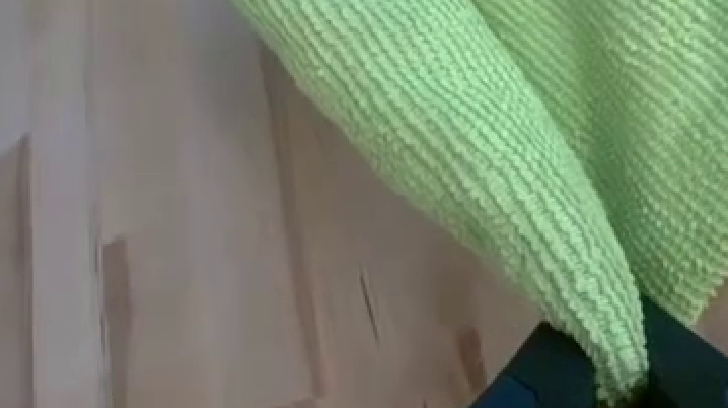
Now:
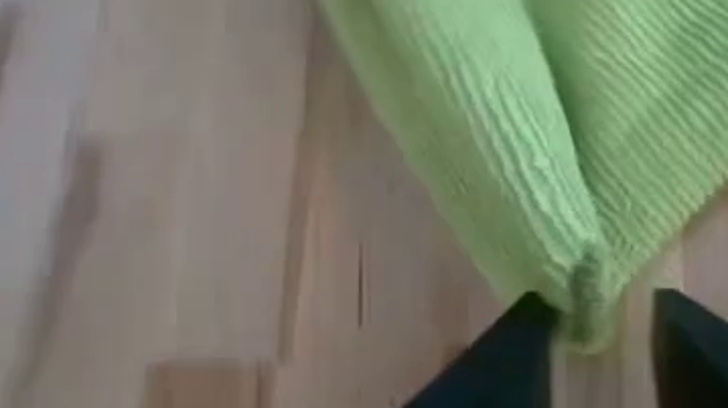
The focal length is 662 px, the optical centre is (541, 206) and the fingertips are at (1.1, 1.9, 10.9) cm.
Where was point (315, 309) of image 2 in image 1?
[335, 342]
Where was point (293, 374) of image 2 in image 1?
[331, 403]
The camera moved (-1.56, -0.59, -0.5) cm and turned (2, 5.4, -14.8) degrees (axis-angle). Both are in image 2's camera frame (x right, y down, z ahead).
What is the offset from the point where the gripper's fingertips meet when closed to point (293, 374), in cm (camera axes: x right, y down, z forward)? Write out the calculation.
Same point in image 1: (331, 403)
Lens distortion: small
With the camera's turn undone = (331, 403) rotated by (-2, -5.4, 14.8) degrees = (209, 365)
Shift in x = 209 - 293 = -84 px
Pixels from centre = 209 - 541 = -332 px
Depth = (focal length * move right - pixels from centre * move ahead) / shift = (662 * (-1.56) - (-332) * (-0.5)) / (-84) = (-1032.72 - 166) / (-84) = -1198.72 / (-84) = 14.3 cm
Right of the camera = (x - centre x) * depth / focal length = (293 - 541) * 14.3 / 662 = -5.4 cm
Down from the camera = (y - centre y) * depth / focal length = (374 - 206) * 14.3 / 662 = 3.6 cm
Offset = (right, down, depth) - fingertips = (-5.4, 3.6, 14.3) - (1.1, 1.9, 10.9) = (-6.5, 1.7, 3.4) cm
Between the fingers? no
